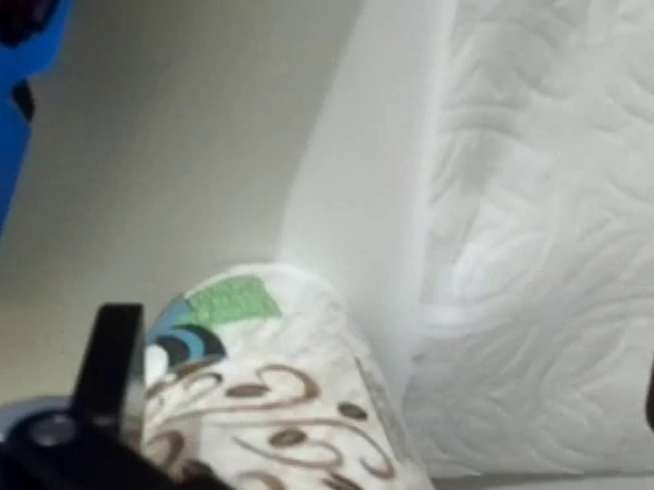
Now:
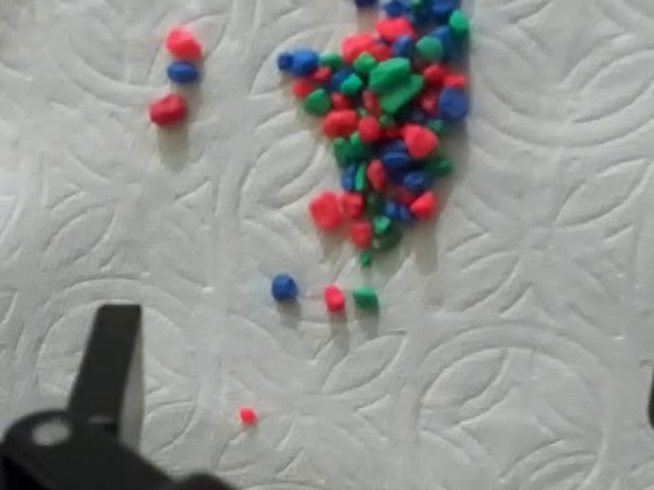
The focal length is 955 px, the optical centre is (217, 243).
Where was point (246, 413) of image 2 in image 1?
out of view
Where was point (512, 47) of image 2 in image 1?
out of view
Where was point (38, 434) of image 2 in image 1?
on the gripper
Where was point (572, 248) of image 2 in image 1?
out of view
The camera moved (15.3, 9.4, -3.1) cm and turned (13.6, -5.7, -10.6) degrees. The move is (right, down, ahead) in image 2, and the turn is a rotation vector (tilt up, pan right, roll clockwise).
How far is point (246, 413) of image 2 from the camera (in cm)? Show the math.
Match in image 1: out of view, so can't triangulate
Depth by eye ≈ 26.0 cm
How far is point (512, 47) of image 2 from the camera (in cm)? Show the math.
Match in image 1: out of view, so can't triangulate
Depth by eye ≈ 23.5 cm
